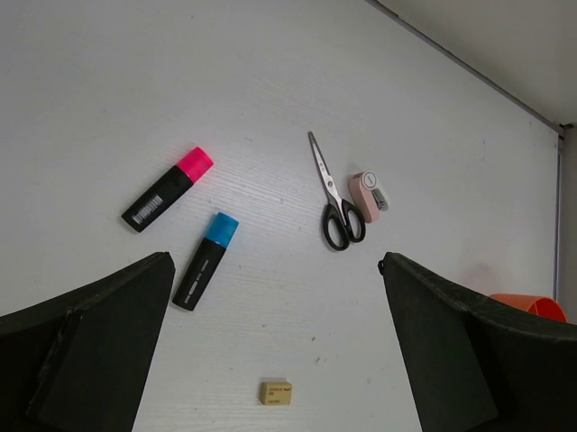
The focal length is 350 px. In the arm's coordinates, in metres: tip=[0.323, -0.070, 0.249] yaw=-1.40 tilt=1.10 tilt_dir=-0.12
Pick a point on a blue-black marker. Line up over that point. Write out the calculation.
Blue-black marker: at (213, 247)
Where the gripper would land: (172, 264)
Error right in the picture ~ 0.038 m
Error up in the picture ~ 0.018 m
Picture right, in the arm's axes = (cos(yaw), sin(yaw)) = (cos(-1.40), sin(-1.40)) = (0.170, -0.985)
Picture up, in the arm's axes = (-sin(yaw), cos(yaw)) = (0.985, 0.170)
Move = error right * picture right + error up * picture up = 0.038 * (0.170, -0.985) + 0.018 * (0.985, 0.170) = (0.024, -0.034) m
Target = tip + move = (0.323, -0.070) + (0.024, -0.034) = (0.347, -0.104) m
Distance to move = sqrt(0.024**2 + (-0.034)**2) = 0.042 m
Lined up before the move (within 0.02 m)? 0.042 >= 0.02, so no
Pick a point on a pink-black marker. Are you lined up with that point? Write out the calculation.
Pink-black marker: at (178, 179)
Where the gripper would land: (172, 264)
Error right in the picture ~ 0.000 m
Error up in the picture ~ 0.084 m
Picture right, in the arm's axes = (cos(yaw), sin(yaw)) = (cos(-1.40), sin(-1.40)) = (0.170, -0.985)
Picture up, in the arm's axes = (-sin(yaw), cos(yaw)) = (0.985, 0.170)
Move = error right * picture right + error up * picture up = 0.000 * (0.170, -0.985) + 0.084 * (0.985, 0.170) = (0.083, 0.014) m
Target = tip + move = (0.323, -0.070) + (0.083, 0.014) = (0.406, -0.056) m
Distance to move = sqrt(0.083**2 + 0.014**2) = 0.084 m
Lined up (within 0.02 m)? 0.084 >= 0.02, so no
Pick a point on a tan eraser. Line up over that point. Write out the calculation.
Tan eraser: at (275, 393)
Where the gripper would land: (172, 264)
Error right in the picture ~ 0.113 m
Error up in the picture ~ -0.143 m
Picture right, in the arm's axes = (cos(yaw), sin(yaw)) = (cos(-1.40), sin(-1.40)) = (0.170, -0.985)
Picture up, in the arm's axes = (-sin(yaw), cos(yaw)) = (0.985, 0.170)
Move = error right * picture right + error up * picture up = 0.113 * (0.170, -0.985) + (-0.143) * (0.985, 0.170) = (-0.122, -0.136) m
Target = tip + move = (0.323, -0.070) + (-0.122, -0.136) = (0.201, -0.206) m
Distance to move = sqrt((-0.122)**2 + (-0.136)**2) = 0.183 m
Lined up before the move (within 0.02 m)? 0.183 >= 0.02, so no
